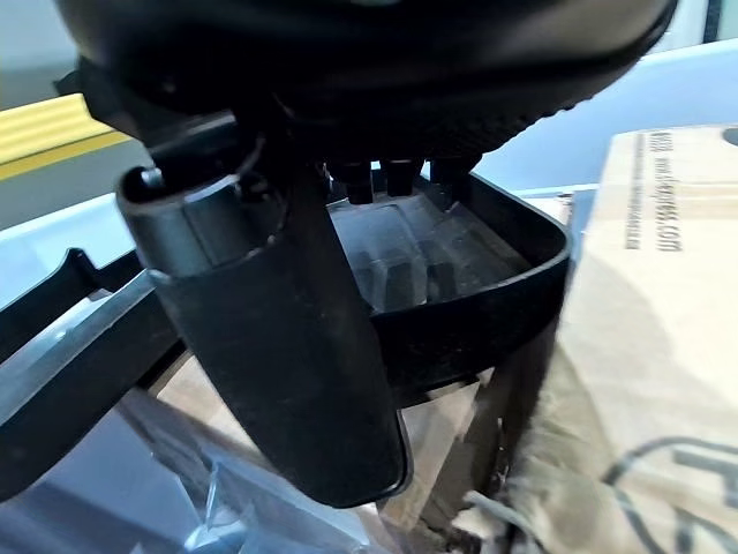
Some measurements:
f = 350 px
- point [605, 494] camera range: 0.063 m.
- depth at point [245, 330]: 0.061 m.
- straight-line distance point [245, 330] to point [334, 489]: 0.045 m.
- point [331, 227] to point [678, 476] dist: 0.078 m.
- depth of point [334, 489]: 0.079 m.
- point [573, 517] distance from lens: 0.062 m.
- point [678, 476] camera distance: 0.062 m.
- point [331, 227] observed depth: 0.066 m.
